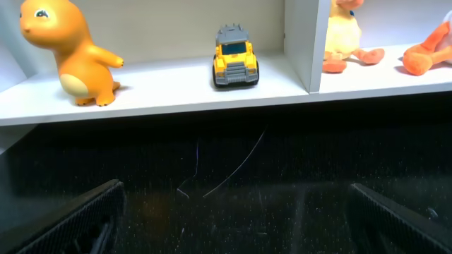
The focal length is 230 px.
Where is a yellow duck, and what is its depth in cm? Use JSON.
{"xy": [344, 31], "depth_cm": 33.3}
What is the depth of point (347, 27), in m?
0.333
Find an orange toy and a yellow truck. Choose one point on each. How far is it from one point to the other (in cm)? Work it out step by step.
Orange toy: at (54, 25), depth ≈ 25.4 cm
Yellow truck: at (236, 64), depth ≈ 29.6 cm
Offset in the image plane ≈ 20.9 cm
Depth offset = 29.6 - 25.4 = 4.2 cm
Total distance = √(offset in the image plane² + depth offset²) = √(20.9² + 4.2²) = 21.3 cm
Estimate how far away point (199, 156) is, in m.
0.358
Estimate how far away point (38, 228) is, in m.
0.060
